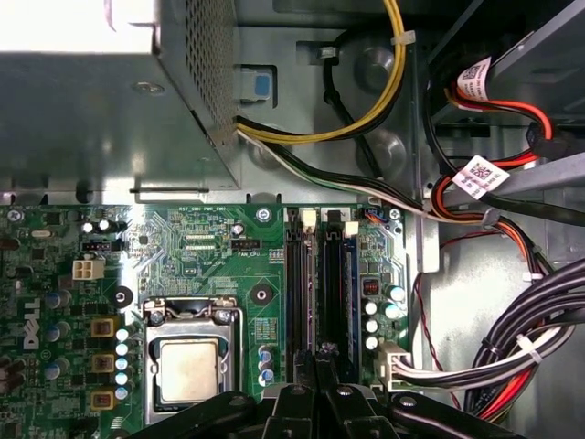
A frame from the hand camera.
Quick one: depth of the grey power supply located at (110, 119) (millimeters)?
roughly 89 mm

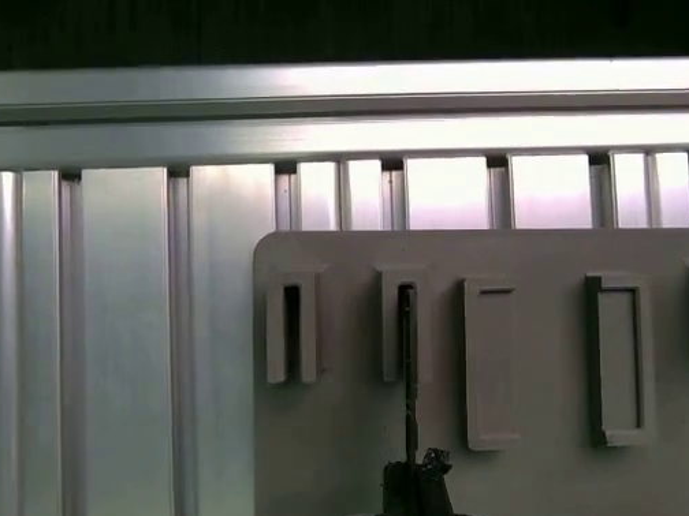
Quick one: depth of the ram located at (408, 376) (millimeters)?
roughly 171 mm

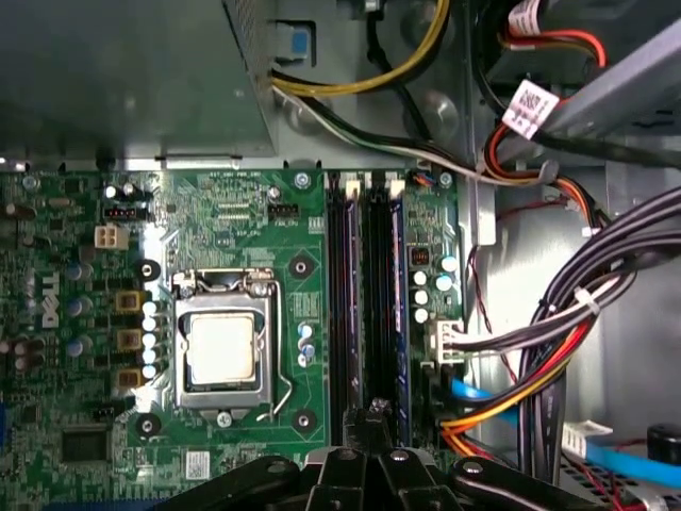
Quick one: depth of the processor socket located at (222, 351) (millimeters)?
roughly 201 mm

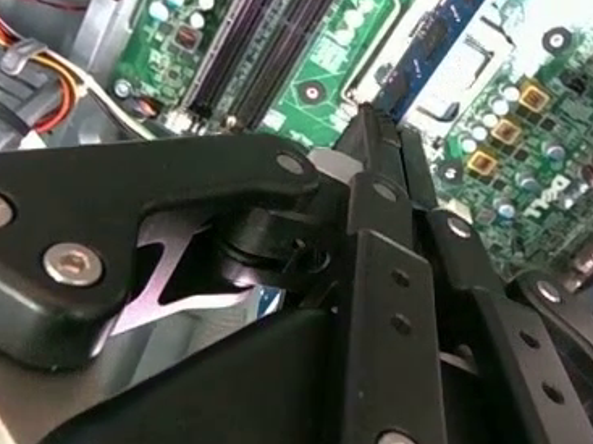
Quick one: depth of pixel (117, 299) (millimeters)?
roughly 75 mm

